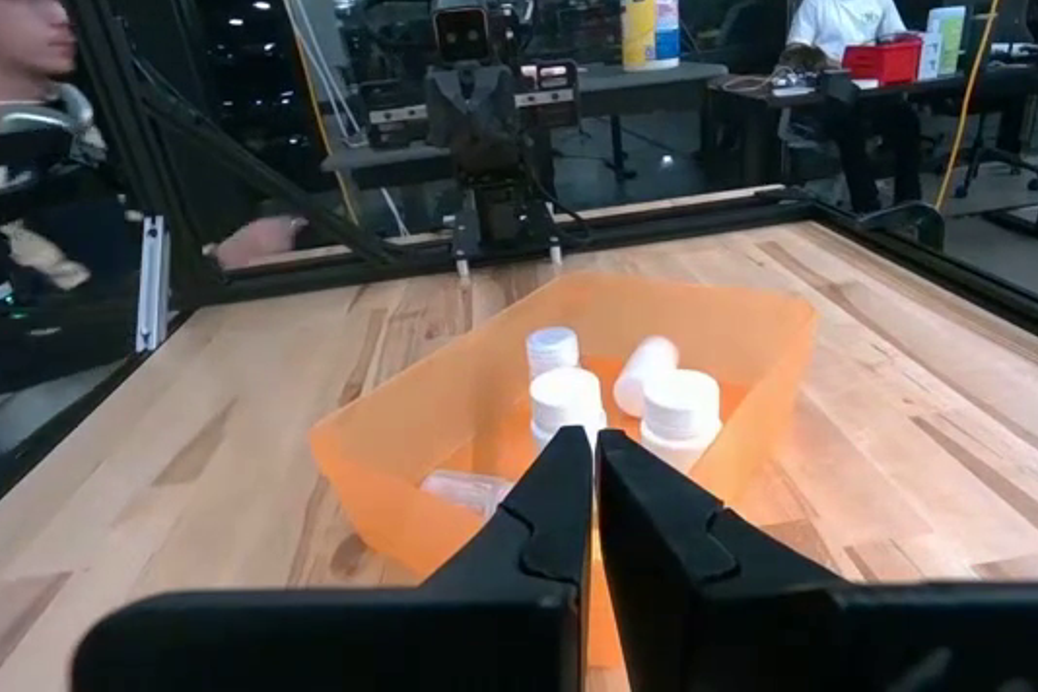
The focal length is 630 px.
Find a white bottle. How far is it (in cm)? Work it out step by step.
Pixel: (681, 422)
Endpoints: (646, 415), (721, 425)
Size in the image = sqrt((721 - 646)^2 + (425 - 415)^2) = 76 px
Actual size: about 3.5 cm
Distance = focal length * actual size / size in the image = 630 * 3.5 / 76 = 29.0 cm
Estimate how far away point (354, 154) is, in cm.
119.8
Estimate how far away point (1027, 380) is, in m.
0.39
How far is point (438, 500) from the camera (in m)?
0.26
